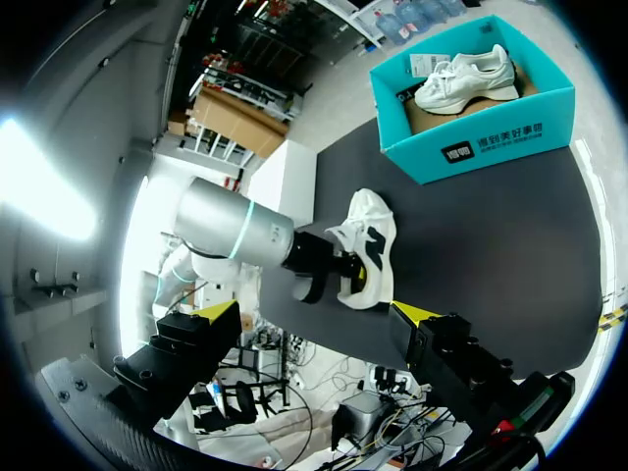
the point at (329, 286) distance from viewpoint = 596 millimeters
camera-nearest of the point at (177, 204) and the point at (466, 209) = The point at (177, 204)
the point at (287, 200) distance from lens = 675 millimeters
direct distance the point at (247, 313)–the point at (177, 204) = 3179 millimeters
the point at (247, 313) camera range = 2985 millimeters
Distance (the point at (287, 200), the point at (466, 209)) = 525 millimeters
